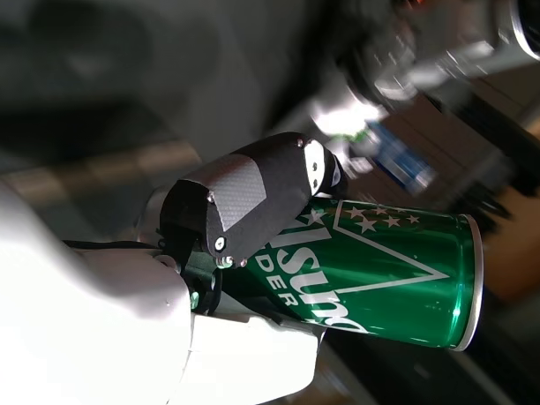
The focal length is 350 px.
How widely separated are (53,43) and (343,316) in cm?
18.7

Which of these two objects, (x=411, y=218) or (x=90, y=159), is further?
(x=90, y=159)

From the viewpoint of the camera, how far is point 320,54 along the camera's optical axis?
336 mm

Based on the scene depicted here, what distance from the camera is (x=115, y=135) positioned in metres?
0.241

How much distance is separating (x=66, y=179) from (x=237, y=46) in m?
0.154

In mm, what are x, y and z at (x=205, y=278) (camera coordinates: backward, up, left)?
(-96, -21, 18)

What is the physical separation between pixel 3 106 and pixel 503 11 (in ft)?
0.897

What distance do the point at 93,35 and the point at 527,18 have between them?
0.773 feet

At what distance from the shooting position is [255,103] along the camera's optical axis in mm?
324

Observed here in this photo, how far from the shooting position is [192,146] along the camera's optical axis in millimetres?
307

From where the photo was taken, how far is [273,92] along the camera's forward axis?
33.0 centimetres

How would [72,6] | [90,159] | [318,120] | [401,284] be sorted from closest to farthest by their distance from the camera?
[401,284] → [72,6] → [90,159] → [318,120]

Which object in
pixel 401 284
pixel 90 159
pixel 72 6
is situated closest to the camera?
pixel 401 284

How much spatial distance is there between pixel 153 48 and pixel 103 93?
0.134 feet

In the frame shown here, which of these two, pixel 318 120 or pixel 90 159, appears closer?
pixel 90 159

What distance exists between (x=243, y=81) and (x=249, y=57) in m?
0.022

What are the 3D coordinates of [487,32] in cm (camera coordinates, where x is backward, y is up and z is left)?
(-19.9, 10.0, -12.7)

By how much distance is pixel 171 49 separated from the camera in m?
0.222

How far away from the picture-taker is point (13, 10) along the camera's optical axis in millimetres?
154

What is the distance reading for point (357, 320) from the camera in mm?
113

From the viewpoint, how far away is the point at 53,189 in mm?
231

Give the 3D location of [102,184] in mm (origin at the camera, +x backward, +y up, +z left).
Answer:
(-256, 13, 123)
